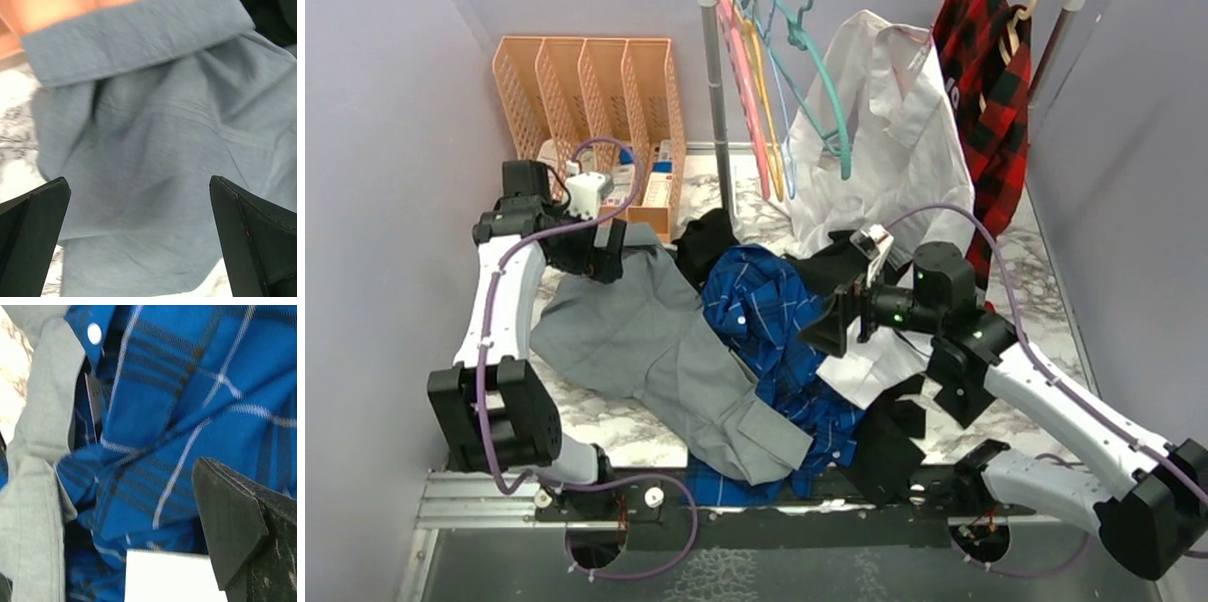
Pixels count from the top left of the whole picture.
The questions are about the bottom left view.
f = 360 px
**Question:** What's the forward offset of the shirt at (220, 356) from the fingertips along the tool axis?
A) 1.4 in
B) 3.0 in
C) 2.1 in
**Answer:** B

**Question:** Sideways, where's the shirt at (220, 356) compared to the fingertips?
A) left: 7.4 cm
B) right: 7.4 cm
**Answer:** B

